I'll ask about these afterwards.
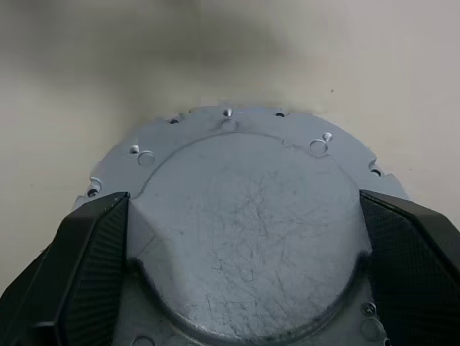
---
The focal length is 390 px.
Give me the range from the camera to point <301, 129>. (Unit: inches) 4.7 inches
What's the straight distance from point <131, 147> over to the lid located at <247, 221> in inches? 1.6 inches
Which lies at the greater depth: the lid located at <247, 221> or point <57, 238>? The lid located at <247, 221>
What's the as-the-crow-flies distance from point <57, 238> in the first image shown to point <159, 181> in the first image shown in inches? 1.4 inches
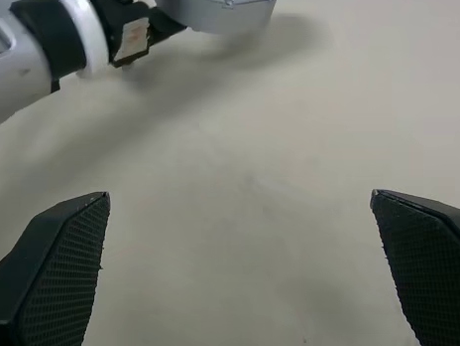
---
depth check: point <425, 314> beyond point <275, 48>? No
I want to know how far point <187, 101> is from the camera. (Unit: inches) 10.5 inches
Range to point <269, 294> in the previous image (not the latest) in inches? 3.4 inches
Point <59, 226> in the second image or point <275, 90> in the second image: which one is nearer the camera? Point <59, 226> in the second image
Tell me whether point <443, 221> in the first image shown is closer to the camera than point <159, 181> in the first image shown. Yes
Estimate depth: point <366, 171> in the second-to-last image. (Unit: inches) 4.4 inches
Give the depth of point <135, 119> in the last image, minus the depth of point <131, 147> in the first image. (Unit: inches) 5.9 inches
